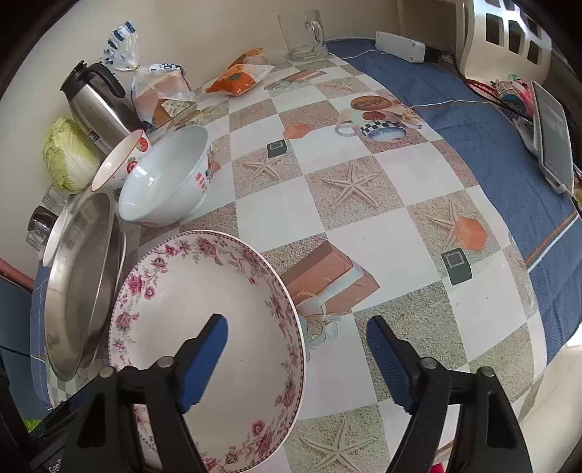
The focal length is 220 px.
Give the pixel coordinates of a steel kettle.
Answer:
(99,101)

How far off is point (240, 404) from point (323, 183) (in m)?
0.18

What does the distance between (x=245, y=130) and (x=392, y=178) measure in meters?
0.19

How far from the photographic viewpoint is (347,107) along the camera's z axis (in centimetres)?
21.9

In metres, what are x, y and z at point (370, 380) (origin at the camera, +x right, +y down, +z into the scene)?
(0.047, 0.077, 0.118)

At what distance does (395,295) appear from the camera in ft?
0.44

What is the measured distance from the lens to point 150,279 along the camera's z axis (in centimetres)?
17.0

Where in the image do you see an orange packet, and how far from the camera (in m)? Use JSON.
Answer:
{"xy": [239, 77], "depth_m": 0.269}

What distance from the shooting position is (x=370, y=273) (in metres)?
0.14

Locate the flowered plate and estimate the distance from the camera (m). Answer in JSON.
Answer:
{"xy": [176, 309], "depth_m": 0.164}

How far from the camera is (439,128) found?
0.18m

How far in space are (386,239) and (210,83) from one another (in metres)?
0.53

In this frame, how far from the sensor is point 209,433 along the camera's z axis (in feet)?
0.38

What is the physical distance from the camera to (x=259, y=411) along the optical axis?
11.7 centimetres

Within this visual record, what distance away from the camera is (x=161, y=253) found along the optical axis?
6.49 inches

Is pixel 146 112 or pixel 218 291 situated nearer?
pixel 218 291

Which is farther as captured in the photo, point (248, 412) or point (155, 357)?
point (155, 357)

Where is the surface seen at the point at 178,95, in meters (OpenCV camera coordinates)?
(-0.225, -0.310, 0.304)

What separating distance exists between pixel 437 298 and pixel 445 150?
0.485ft

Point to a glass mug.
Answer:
(303, 35)

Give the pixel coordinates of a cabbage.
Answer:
(69, 157)

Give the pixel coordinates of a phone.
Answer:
[552,135]

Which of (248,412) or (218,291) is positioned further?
(218,291)
